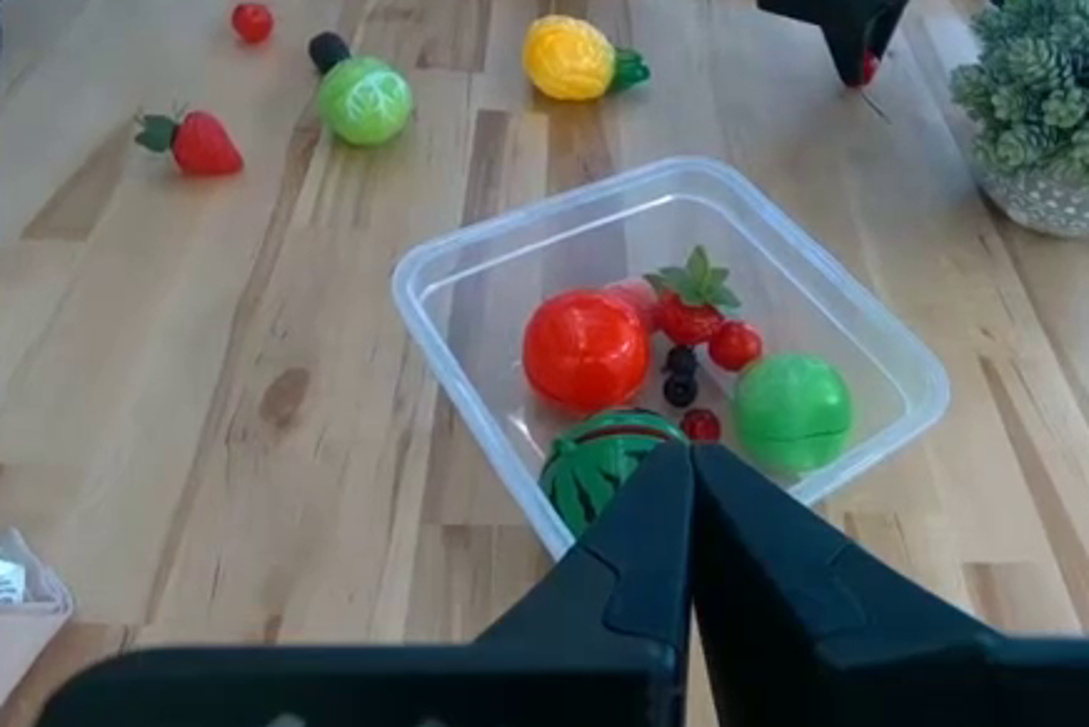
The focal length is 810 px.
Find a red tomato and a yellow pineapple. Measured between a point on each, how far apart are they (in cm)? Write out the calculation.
Red tomato: pixel (585, 343), depth ≈ 32.8 cm
Yellow pineapple: pixel (573, 63), depth ≈ 50.0 cm
Difference in the image plane ≈ 17.3 cm
Depth difference = 50.0 − 32.8 = 17.2 cm
Total distance = √(difference in the image plane² + depth difference²) = √(17.3² + 17.2²) = 24.4 cm
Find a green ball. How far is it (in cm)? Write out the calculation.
Position in the image: (790, 398)
Opposite edges: (735, 412), (852, 412)
Size in pixels = 852 − 735 = 117 px
Actual size ≈ 4.5 cm
Depth = focal length × actual size ÷ size in pixels = 810 × 4.5 ÷ 117 = 31.2 cm
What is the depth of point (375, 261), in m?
0.411
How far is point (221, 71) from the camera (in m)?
0.499
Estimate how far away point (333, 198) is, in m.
0.437
